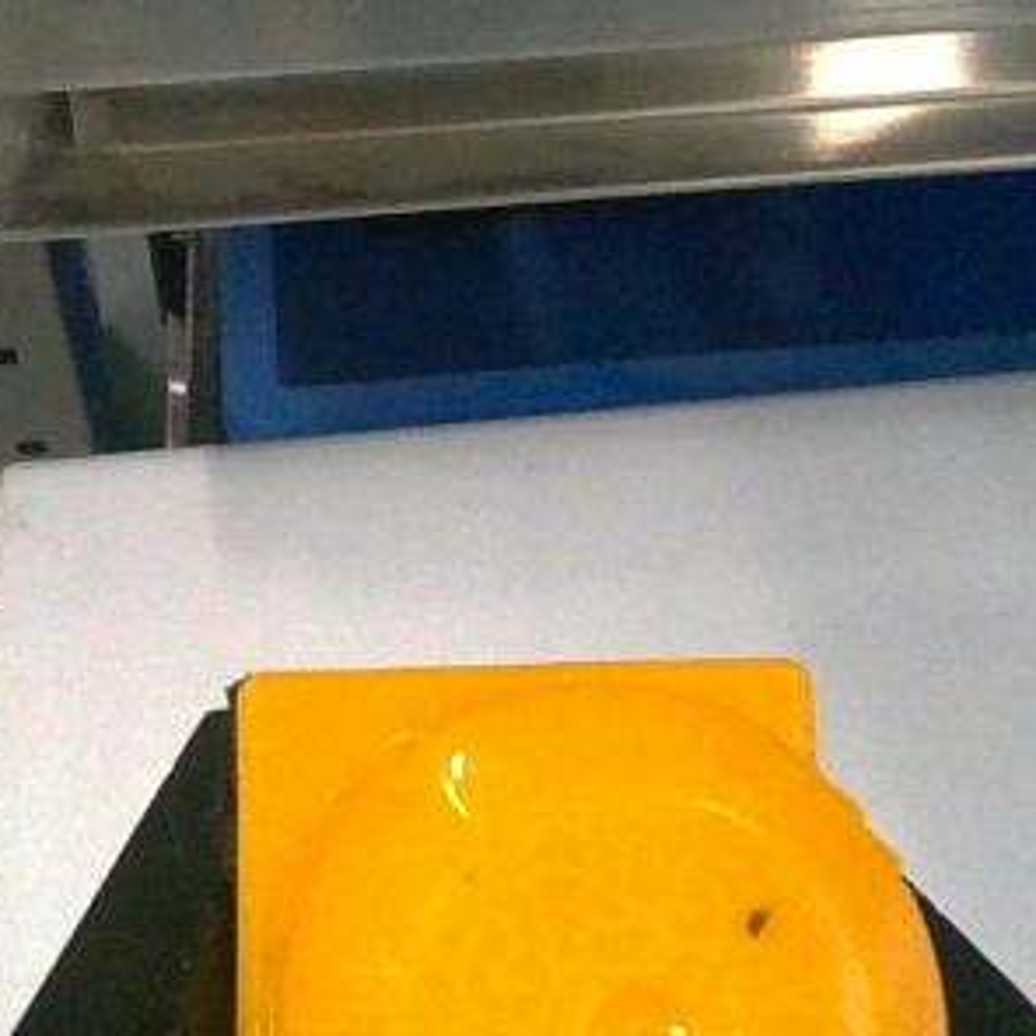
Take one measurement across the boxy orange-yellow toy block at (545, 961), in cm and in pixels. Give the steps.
Actual span: about 3.3 cm
Edge pixels: (241, 964), (937, 959)
Apparent span = sqrt((937 - 241)^2 + (964 - 959)^2) = 696 px
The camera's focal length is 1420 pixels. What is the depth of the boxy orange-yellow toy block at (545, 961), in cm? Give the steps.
Distance from the camera = focal length * actual span / apparent span = 1420 * 3.3 / 696 = 6.7 cm
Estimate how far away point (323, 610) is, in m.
0.314
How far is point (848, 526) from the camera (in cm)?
32.5
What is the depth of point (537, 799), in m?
0.066
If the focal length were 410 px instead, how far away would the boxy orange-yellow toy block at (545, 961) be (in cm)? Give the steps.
Distance from the camera = focal length * actual span / apparent span = 410 * 3.3 / 696 = 1.9 cm
